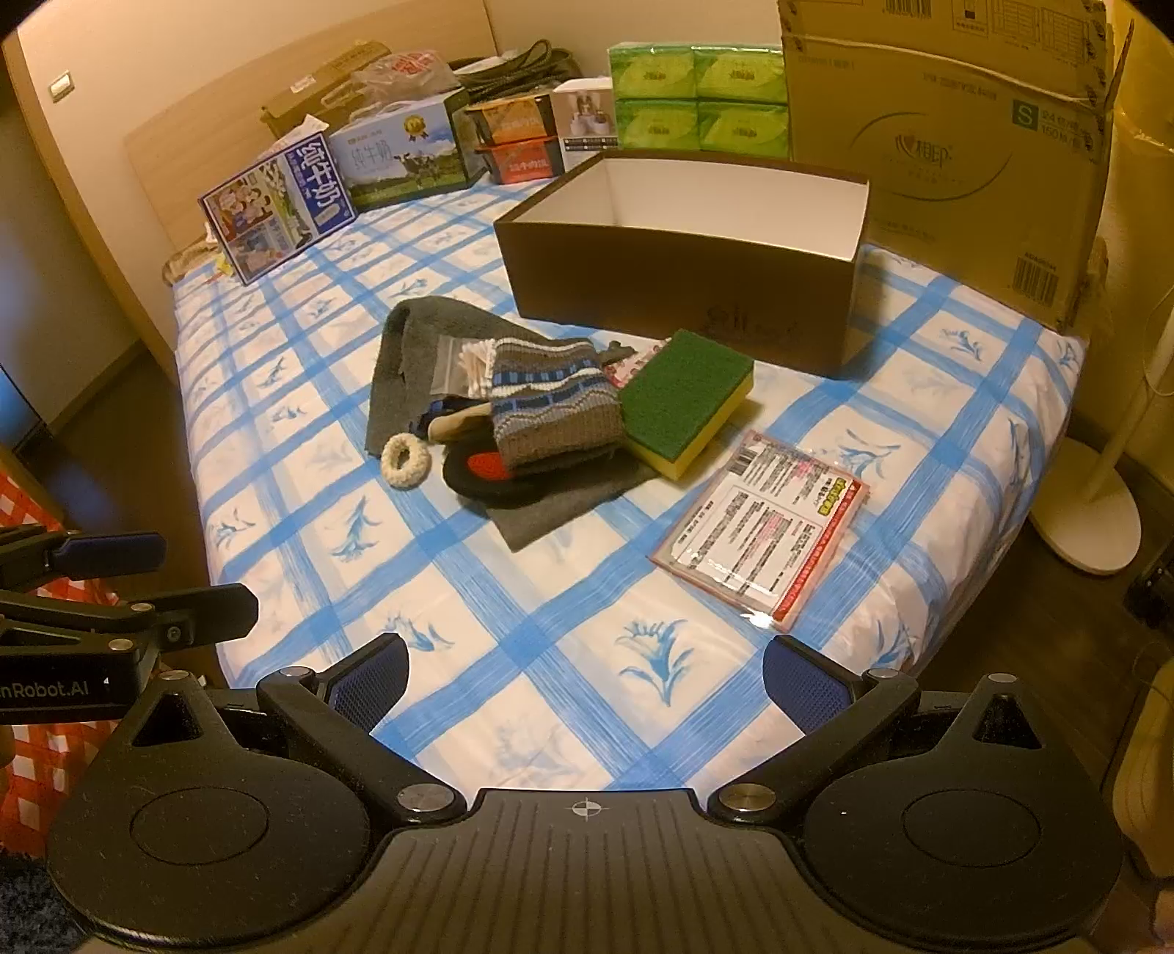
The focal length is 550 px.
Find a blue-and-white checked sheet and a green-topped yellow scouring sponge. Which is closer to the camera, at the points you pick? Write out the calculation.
Blue-and-white checked sheet: pixel (564, 664), depth: about 32.7 cm
Green-topped yellow scouring sponge: pixel (687, 392), depth: about 39.6 cm
Depths: 32.7 < 39.6
Closer: blue-and-white checked sheet
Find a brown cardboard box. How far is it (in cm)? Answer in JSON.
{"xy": [735, 249], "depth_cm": 39.5}
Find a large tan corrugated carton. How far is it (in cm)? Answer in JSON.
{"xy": [972, 114], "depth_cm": 34.9}
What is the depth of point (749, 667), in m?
0.305
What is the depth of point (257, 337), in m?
0.713
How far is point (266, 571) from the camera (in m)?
0.417
